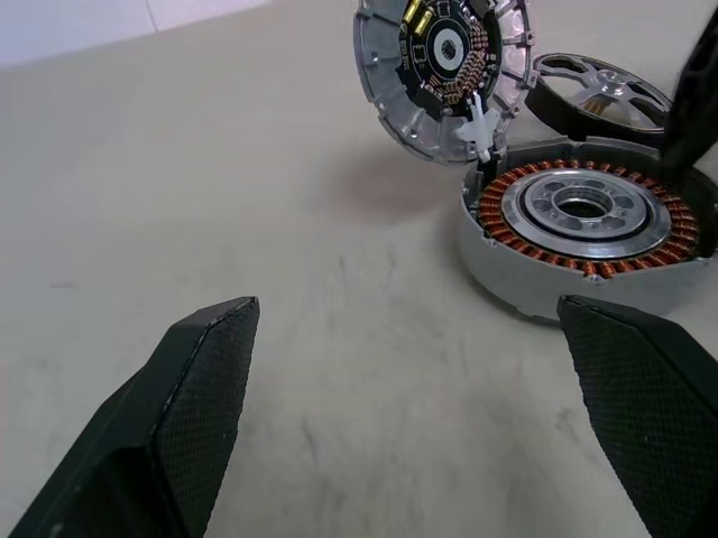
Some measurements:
For this image, determine the depth of the lid at (x=447, y=70). A rough figure will do. 17 centimetres.
Straight-line distance, point (x=374, y=84) to the motor housing at (x=582, y=229)? A rough figure will do. 9 centimetres.
Find the depth of the motor housing at (x=582, y=229). A rough figure will do. 16 centimetres.
